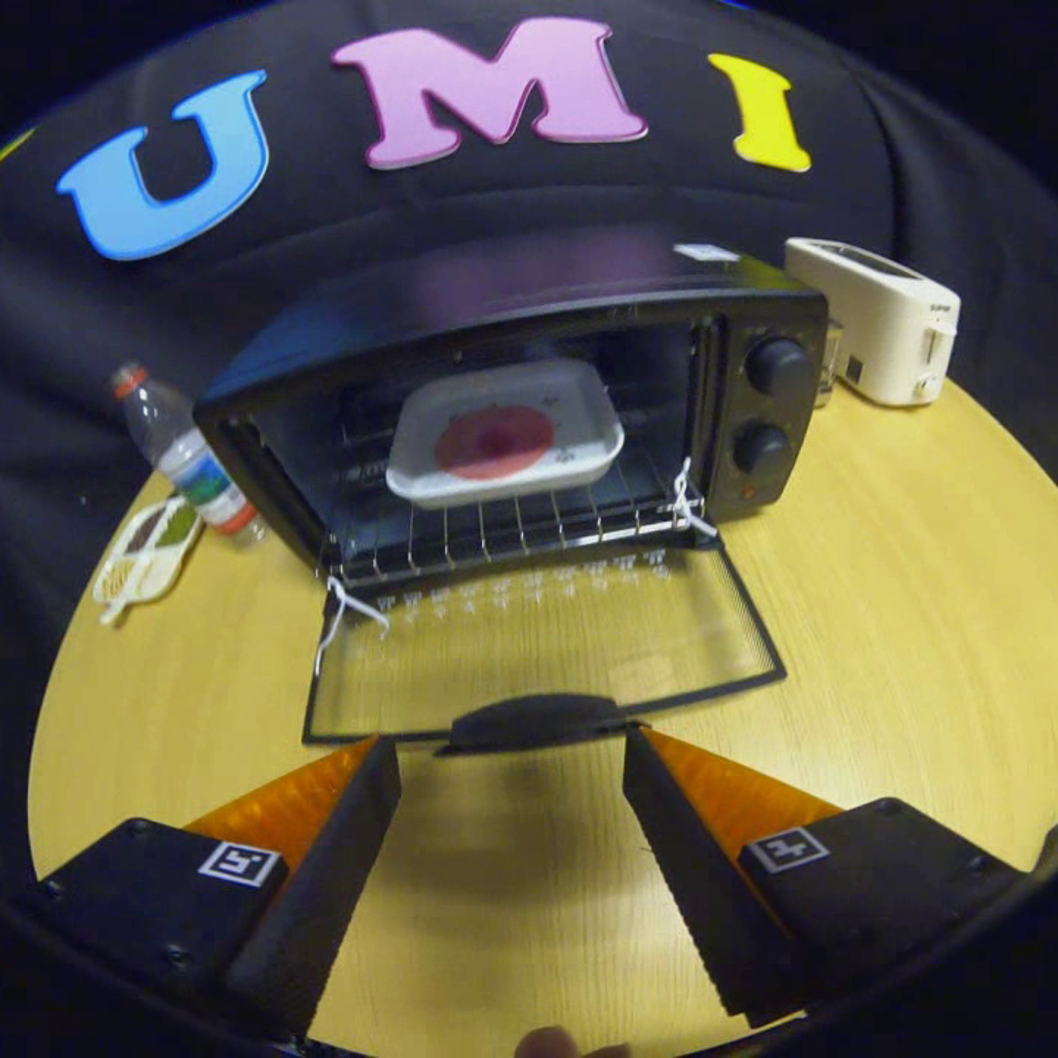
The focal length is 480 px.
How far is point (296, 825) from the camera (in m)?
0.09
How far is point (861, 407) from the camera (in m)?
0.42
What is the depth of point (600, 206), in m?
0.47
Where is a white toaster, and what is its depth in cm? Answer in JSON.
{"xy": [879, 319], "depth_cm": 31.5}
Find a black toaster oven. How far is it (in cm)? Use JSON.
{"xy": [526, 412], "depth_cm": 33.6}
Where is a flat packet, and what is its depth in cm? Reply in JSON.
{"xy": [147, 559], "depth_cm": 42.8}
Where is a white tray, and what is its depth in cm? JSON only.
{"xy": [570, 468], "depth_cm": 28.5}
